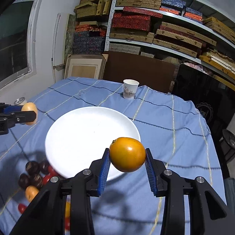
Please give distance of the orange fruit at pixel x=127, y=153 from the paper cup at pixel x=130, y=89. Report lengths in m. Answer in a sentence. The Euclidean distance from the orange fruit at pixel x=127, y=153 to the paper cup at pixel x=130, y=89 measures 0.419 m.
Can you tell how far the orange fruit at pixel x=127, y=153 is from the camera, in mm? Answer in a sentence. The orange fruit at pixel x=127, y=153 appears at a camera distance of 101 mm.
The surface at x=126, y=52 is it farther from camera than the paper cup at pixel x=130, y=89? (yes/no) Yes.
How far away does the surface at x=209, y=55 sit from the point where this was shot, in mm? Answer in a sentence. The camera is separated from the surface at x=209, y=55 by 790 mm.
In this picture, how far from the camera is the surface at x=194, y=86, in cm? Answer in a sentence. The surface at x=194, y=86 lies at roughly 97.9 cm from the camera.
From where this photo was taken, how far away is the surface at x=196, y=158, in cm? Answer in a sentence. In this image, the depth of the surface at x=196, y=158 is roughly 26.2 cm.
